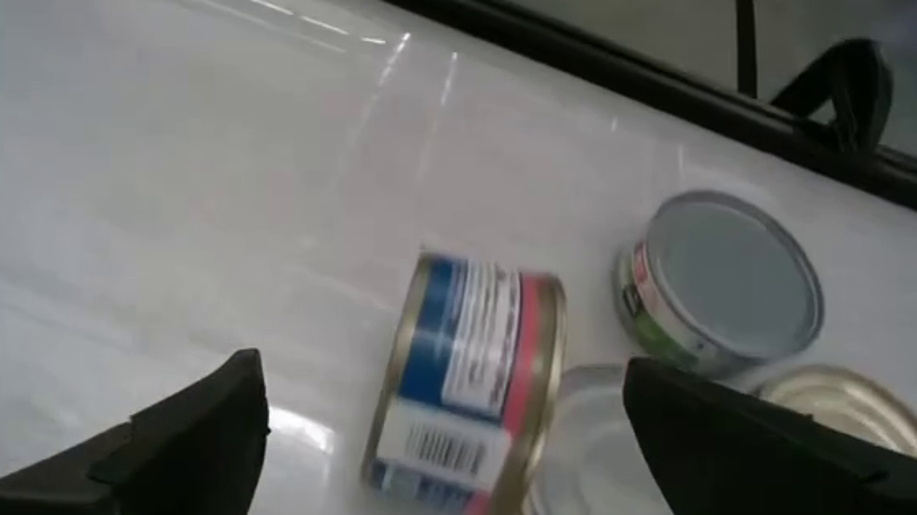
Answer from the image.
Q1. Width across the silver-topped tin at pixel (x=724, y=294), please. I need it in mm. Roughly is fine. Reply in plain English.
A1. The breadth of the silver-topped tin at pixel (x=724, y=294) is about 81 mm.

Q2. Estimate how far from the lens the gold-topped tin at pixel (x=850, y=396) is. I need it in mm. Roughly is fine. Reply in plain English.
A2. In this image, the depth of the gold-topped tin at pixel (x=850, y=396) is roughly 226 mm.

